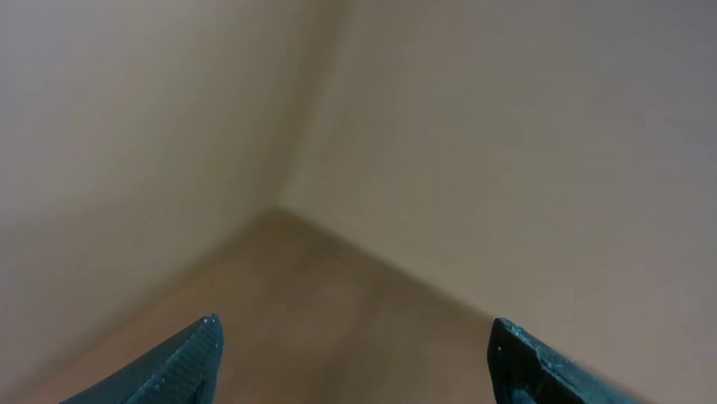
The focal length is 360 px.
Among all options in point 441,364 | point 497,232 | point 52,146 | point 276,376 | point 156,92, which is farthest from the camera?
point 497,232

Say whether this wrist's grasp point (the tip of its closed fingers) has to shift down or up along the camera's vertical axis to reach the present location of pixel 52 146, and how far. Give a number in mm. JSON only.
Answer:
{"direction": "up", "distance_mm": 65}

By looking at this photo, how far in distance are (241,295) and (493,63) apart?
0.43 metres

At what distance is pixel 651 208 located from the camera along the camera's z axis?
0.44m

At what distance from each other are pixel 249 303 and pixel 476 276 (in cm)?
33.0

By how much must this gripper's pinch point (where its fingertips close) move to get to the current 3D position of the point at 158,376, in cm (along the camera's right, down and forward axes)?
(-3.5, -0.3, -2.9)

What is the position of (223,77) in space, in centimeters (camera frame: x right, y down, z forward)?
(-11.6, -10.8, 31.9)

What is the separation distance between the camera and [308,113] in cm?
54.9

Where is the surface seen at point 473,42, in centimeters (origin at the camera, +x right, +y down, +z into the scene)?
(14.8, -19.8, 45.3)

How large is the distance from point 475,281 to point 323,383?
0.925 feet

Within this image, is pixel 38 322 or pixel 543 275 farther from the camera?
pixel 543 275

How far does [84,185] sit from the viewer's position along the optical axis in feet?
0.78

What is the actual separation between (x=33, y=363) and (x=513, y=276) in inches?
21.20

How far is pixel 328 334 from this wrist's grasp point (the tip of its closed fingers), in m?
0.38

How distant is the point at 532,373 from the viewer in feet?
0.23

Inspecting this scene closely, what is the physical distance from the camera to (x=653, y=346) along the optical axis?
1.601ft

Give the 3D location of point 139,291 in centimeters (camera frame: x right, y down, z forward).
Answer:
(-21.6, 9.1, 36.1)

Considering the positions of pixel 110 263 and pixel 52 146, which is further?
pixel 110 263

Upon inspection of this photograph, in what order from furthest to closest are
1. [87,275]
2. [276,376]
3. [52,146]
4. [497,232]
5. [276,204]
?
1. [276,204]
2. [497,232]
3. [276,376]
4. [87,275]
5. [52,146]

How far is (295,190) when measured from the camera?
615 mm

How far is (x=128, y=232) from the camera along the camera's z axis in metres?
0.30

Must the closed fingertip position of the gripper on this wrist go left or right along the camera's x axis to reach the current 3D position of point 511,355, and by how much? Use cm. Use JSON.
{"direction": "right", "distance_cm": 3.5}

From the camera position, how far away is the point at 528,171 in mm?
476

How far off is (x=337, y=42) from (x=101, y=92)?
0.35 meters

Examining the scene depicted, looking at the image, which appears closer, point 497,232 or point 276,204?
point 497,232

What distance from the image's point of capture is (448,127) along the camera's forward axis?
496 millimetres

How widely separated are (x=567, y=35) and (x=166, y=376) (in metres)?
0.50
